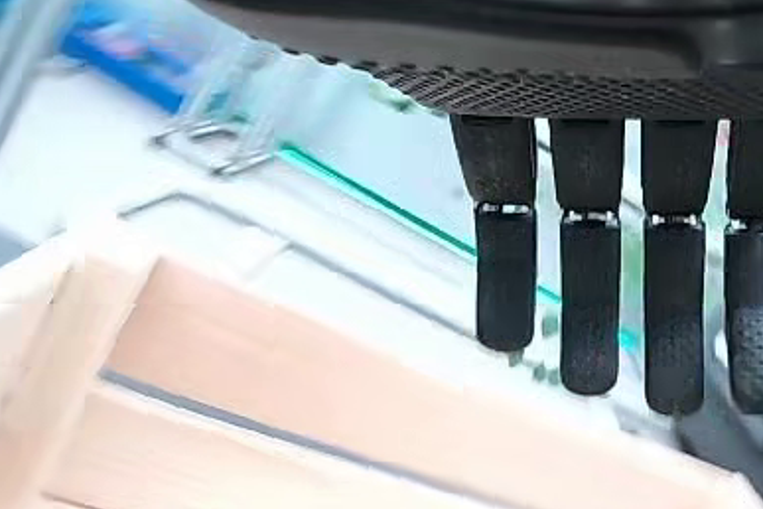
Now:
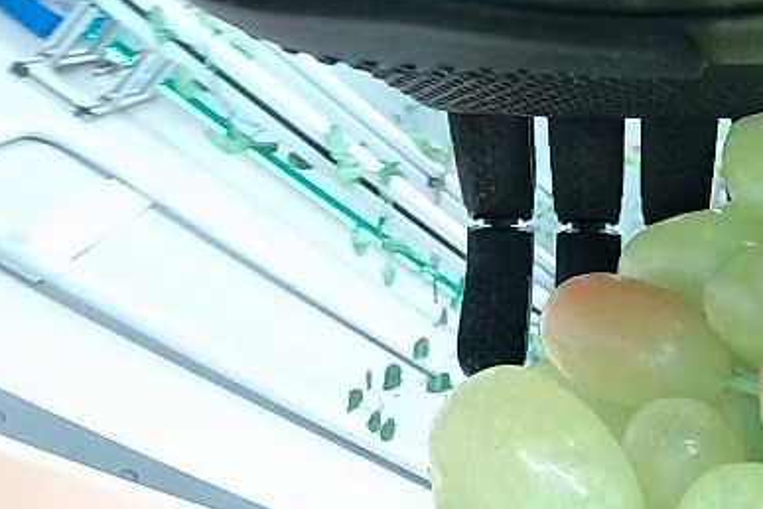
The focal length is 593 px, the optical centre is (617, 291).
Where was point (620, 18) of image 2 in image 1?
on the gripper
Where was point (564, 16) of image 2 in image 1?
on the gripper
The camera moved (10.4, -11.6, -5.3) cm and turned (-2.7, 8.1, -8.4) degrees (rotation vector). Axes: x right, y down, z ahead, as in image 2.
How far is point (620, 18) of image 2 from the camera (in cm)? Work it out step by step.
In image 1: it moves with the camera, so can't triangulate
Depth ≈ 5.5 cm
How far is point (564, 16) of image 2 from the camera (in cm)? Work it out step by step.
In image 1: it moves with the camera, so can't triangulate
Depth ≈ 5.5 cm
